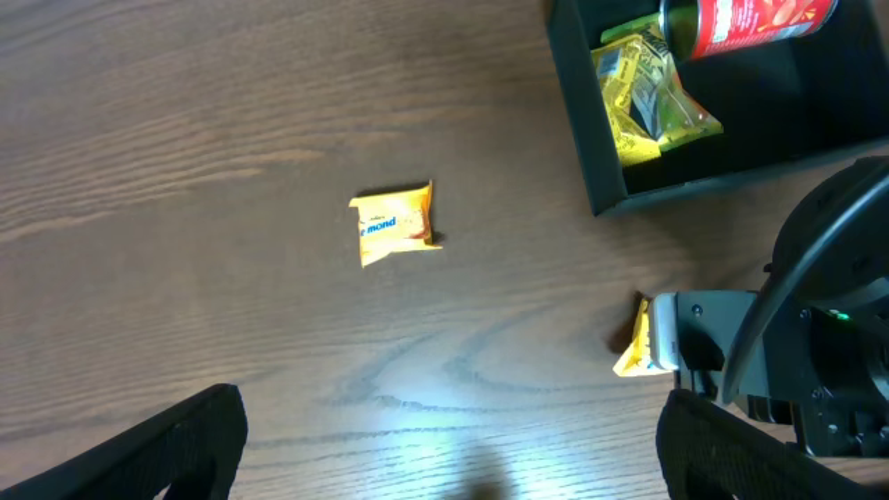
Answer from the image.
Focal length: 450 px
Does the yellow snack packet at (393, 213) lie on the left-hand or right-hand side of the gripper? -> Left
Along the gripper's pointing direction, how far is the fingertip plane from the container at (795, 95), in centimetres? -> 33.0 centimetres
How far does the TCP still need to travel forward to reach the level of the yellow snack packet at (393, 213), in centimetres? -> 28.6 centimetres
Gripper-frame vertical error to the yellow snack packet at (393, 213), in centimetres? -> Down by 6.8 centimetres
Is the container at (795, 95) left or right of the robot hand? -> Right
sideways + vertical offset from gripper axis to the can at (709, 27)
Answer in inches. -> Right by 7.6 inches, then up by 3.0 inches
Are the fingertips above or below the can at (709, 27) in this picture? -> Below
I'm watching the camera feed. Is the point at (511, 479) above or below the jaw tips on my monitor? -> Below
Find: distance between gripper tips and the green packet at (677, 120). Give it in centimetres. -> 34.8 centimetres
